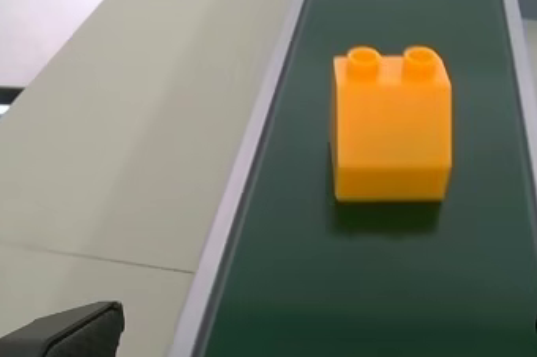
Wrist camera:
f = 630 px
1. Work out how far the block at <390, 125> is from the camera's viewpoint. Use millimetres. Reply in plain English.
The block at <390, 125> appears at a camera distance of 162 mm.
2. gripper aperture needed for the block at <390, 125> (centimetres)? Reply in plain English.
The block at <390, 125> is roughly 3.0 cm across.
